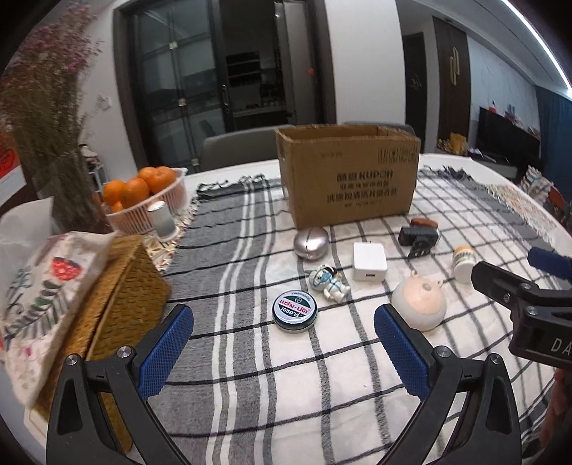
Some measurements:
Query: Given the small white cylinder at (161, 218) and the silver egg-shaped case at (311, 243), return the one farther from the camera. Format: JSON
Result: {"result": "small white cylinder"}
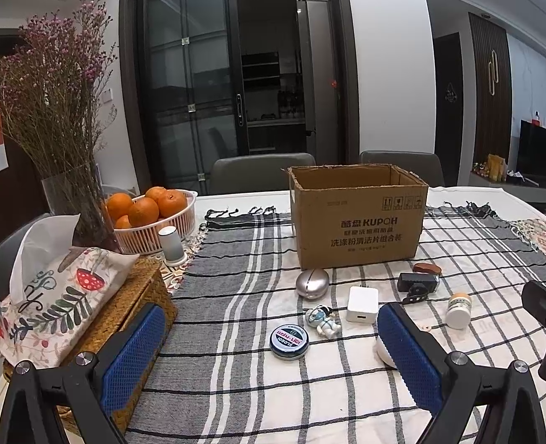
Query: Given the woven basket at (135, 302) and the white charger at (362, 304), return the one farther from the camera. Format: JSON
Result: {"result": "white charger"}
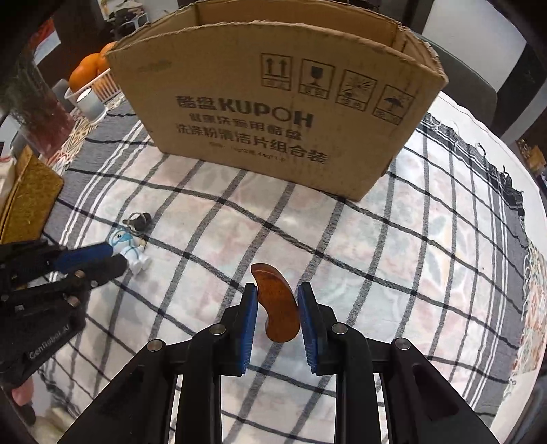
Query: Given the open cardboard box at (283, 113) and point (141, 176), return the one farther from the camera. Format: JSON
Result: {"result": "point (141, 176)"}
